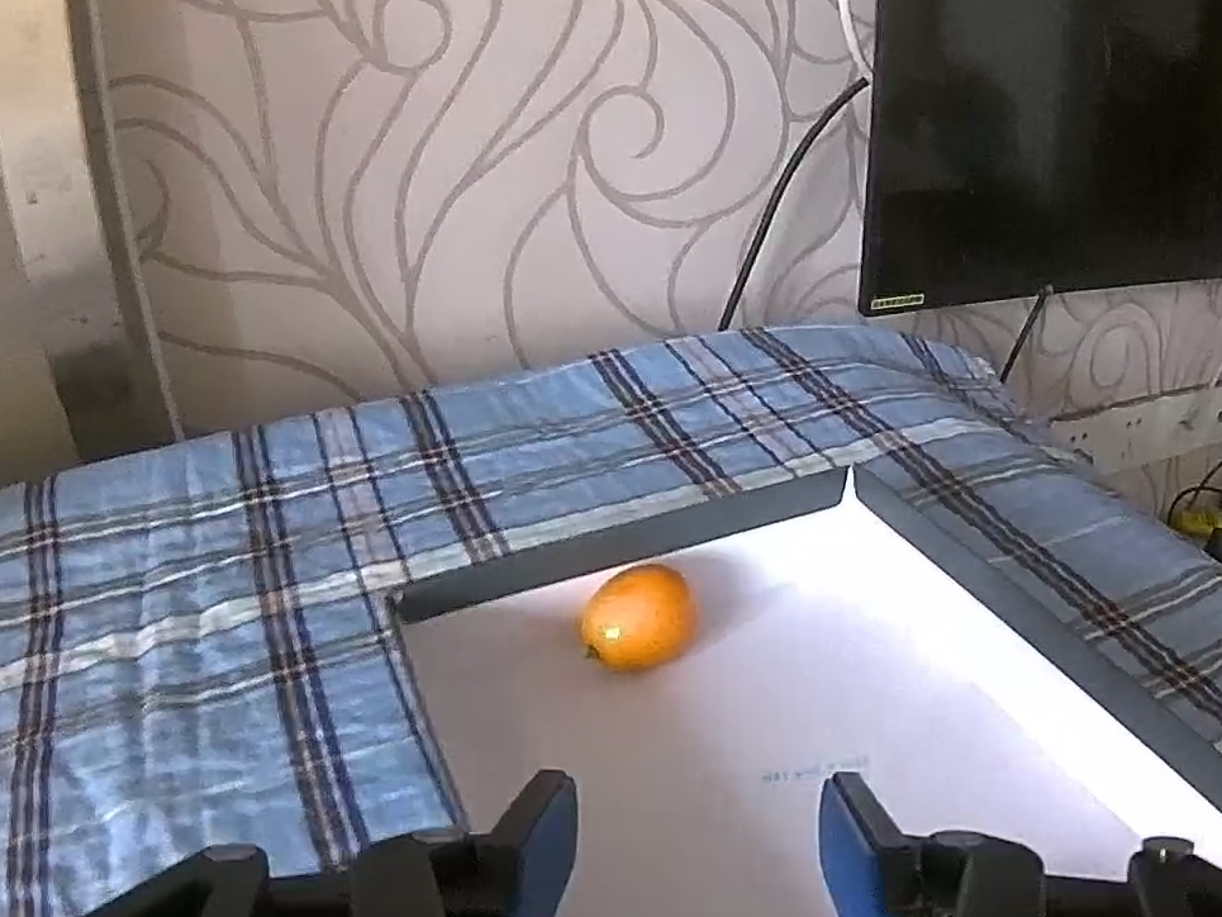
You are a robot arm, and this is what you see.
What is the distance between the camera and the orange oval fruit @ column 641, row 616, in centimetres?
~29.2 centimetres.
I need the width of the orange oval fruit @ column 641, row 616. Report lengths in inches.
~1.4 inches.
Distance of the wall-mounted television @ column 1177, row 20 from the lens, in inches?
~22.4 inches.
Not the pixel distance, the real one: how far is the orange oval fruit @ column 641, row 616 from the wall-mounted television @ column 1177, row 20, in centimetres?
~64.6 centimetres.
